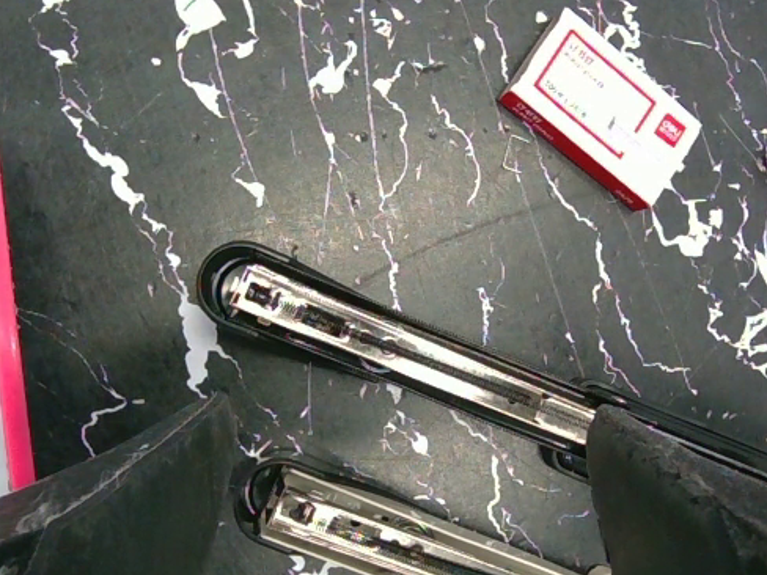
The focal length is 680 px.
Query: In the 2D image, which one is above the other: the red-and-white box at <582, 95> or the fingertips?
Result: the red-and-white box at <582, 95>
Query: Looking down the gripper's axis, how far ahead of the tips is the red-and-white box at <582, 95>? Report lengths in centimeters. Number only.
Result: 13.9
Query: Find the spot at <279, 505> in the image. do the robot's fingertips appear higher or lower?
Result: higher
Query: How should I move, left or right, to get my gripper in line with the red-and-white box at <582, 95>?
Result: right
